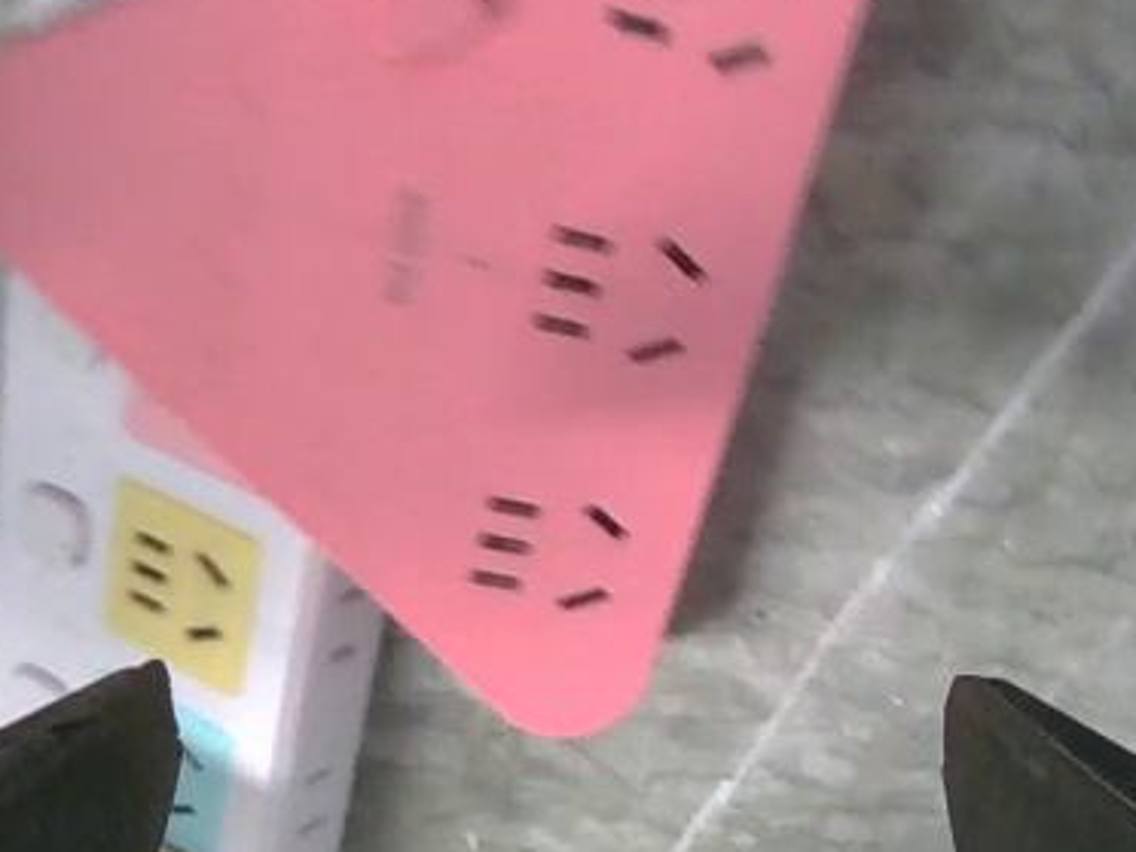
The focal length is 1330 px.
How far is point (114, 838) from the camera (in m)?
0.132
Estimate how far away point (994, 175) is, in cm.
19.8
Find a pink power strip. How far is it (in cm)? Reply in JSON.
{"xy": [395, 172], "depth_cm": 17.9}
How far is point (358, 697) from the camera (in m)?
0.267
